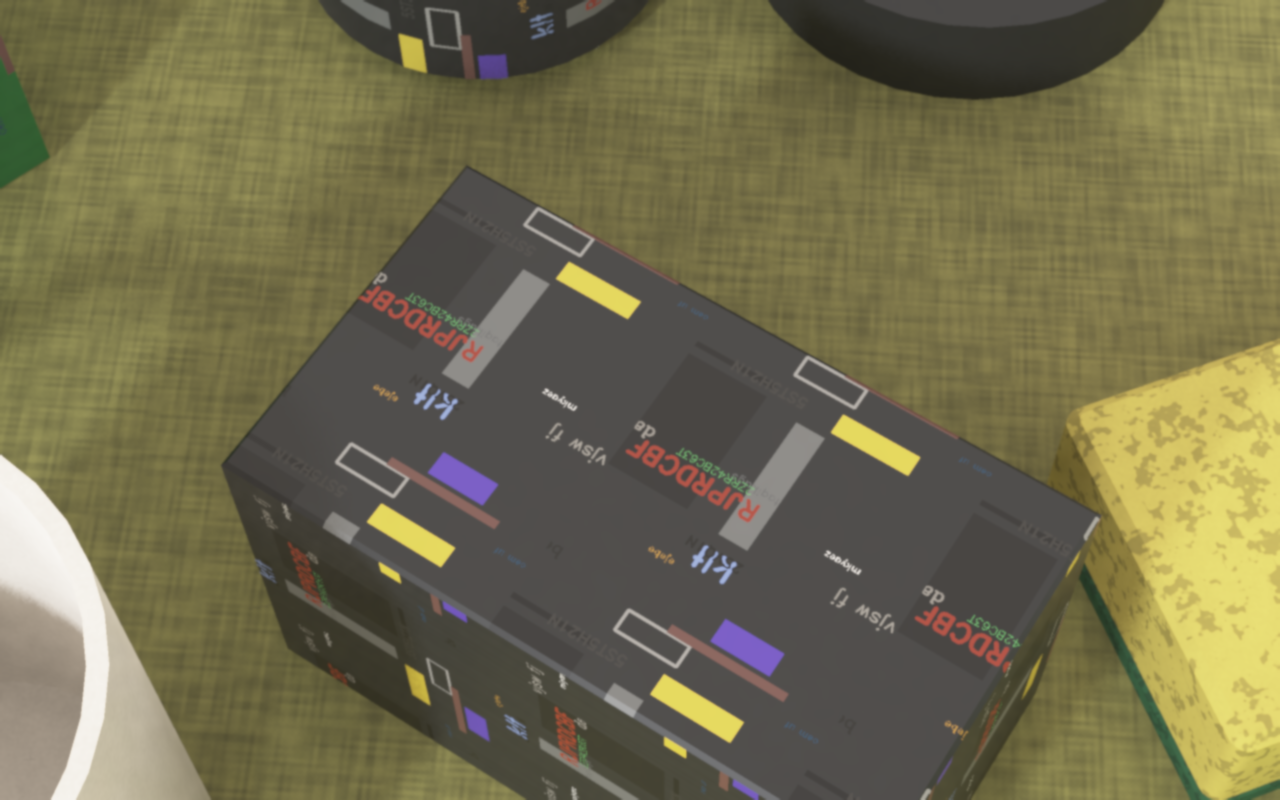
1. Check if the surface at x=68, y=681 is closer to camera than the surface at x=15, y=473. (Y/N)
N
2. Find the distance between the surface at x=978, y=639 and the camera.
approx. 34.7cm
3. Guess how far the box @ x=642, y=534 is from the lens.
approx. 35.6cm
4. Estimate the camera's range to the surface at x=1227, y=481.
approx. 40.4cm
